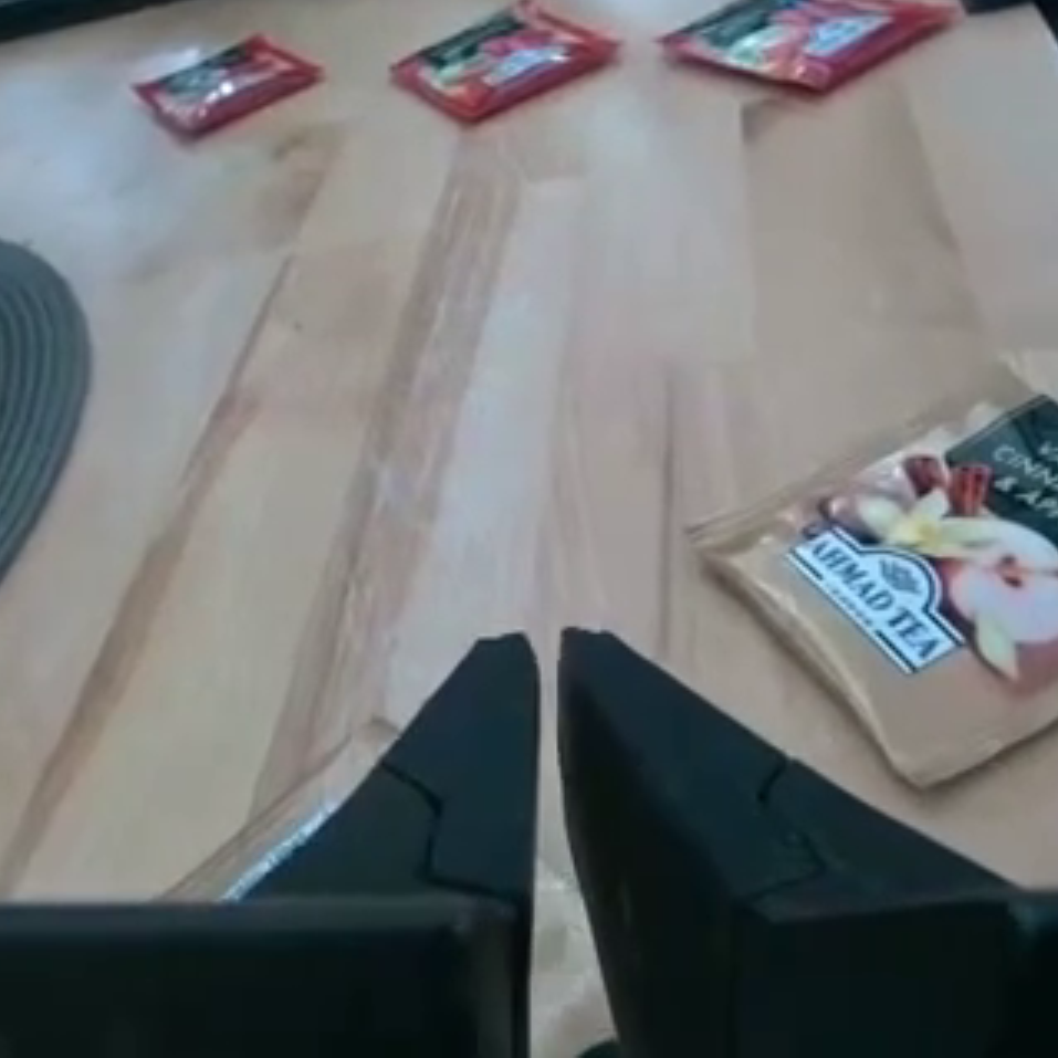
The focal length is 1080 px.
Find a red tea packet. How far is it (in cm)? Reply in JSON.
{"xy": [200, 97], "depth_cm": 45.6}
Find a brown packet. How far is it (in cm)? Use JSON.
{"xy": [996, 562], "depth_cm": 17.9}
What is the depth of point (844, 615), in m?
0.18
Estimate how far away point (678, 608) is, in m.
0.20
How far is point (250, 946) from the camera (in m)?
0.04
